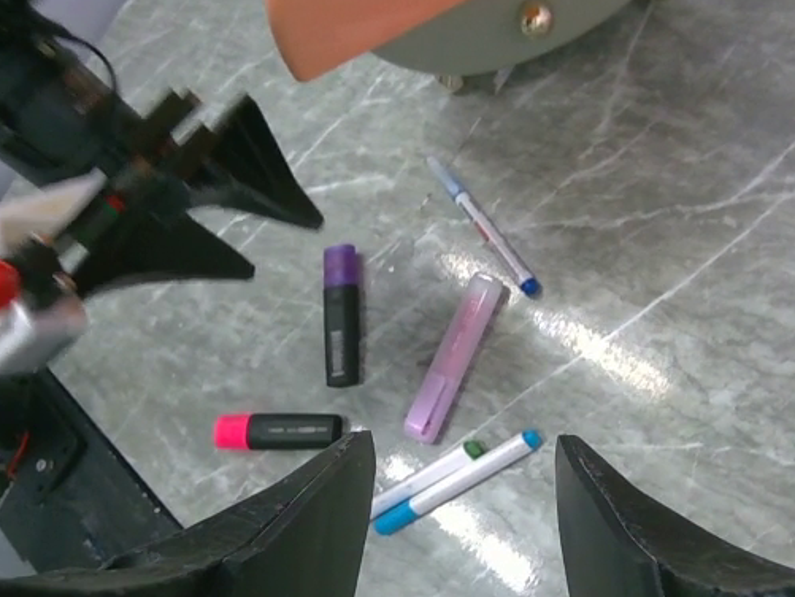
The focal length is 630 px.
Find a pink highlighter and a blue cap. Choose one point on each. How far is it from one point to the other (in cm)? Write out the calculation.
Pink highlighter: at (483, 294), depth ≈ 40.9 cm
Blue cap: at (399, 516), depth ≈ 40.0 cm
Difference in the image plane ≈ 15.3 cm
Depth difference = 40.9 - 40.0 = 0.9 cm
Distance = √(difference in the image plane² + depth difference²) = √(15.3² + 0.9²) = 15.3 cm
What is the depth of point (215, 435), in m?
0.466
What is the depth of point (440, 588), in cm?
38.8
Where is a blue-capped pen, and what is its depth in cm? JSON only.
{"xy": [526, 278], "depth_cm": 40.1}
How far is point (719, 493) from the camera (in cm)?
33.9
